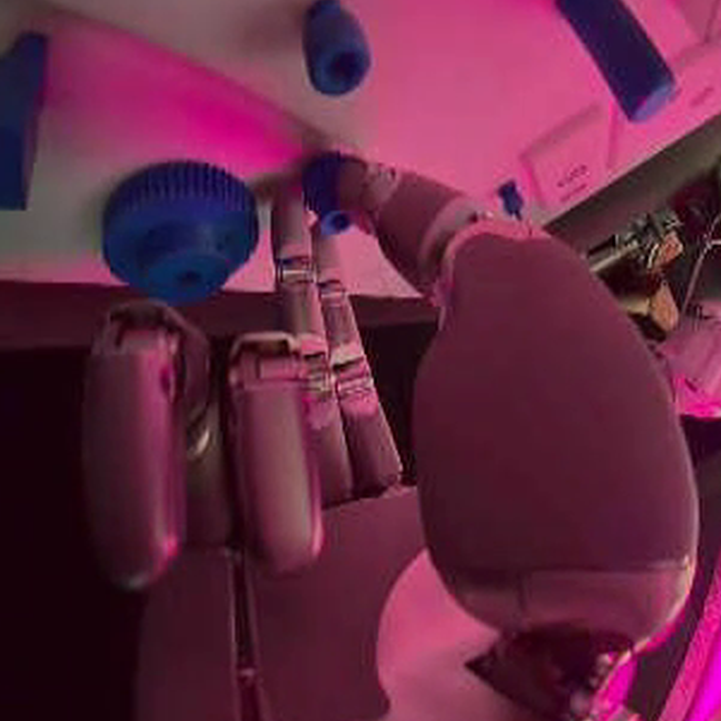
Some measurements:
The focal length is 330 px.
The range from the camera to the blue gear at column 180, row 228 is 99 millimeters.
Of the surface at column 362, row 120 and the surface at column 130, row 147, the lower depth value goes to the surface at column 130, row 147.
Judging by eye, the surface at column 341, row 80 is 60 millimeters from the camera.
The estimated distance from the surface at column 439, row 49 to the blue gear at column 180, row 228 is 96 millimeters.
